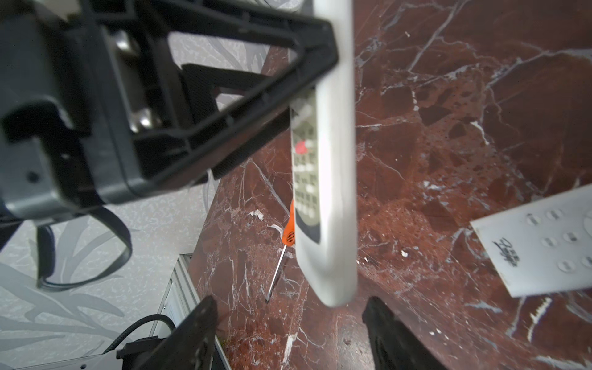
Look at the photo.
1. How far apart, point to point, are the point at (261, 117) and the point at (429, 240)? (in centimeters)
Roughly 21.2 centimeters.
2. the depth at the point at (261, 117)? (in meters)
0.073 meters or so.
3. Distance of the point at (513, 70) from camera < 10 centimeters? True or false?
False
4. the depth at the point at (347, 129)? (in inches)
I'd estimate 3.3 inches.
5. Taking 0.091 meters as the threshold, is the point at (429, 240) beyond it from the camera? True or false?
True
